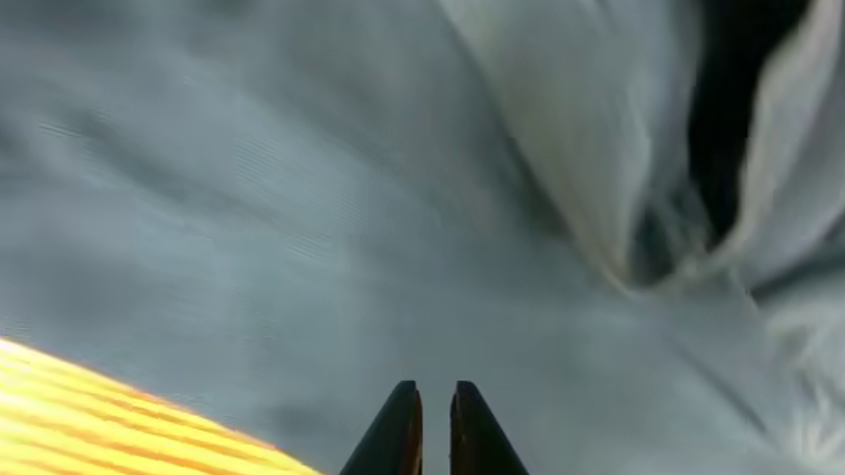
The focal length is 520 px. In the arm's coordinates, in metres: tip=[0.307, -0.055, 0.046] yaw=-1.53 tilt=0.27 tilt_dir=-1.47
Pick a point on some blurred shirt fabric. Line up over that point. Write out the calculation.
Blurred shirt fabric: pixel (328, 173)
Spot straight below the gripper: (378, 241)
Gap right in the image ≈ -0.013 m
Gap up in the image ≈ 0.022 m
Image right, in the arm's axes = (cos(yaw), sin(yaw)) = (cos(-1.53), sin(-1.53)) = (0.041, -0.999)
Image up, in the arm's axes = (-sin(yaw), cos(yaw)) = (0.999, 0.041)
Move = gap right × image right + gap up × image up = -0.013 × (0.041, -0.999) + 0.022 × (0.999, 0.041) = (0.021, 0.014) m
Goal = tip + move = (0.307, -0.055) + (0.021, 0.014) = (0.328, -0.041) m
Distance to move = √(0.021² + 0.014²) = 0.025 m
Already lined up (within 0.02 m)? 0.025 ≥ 0.02, so no
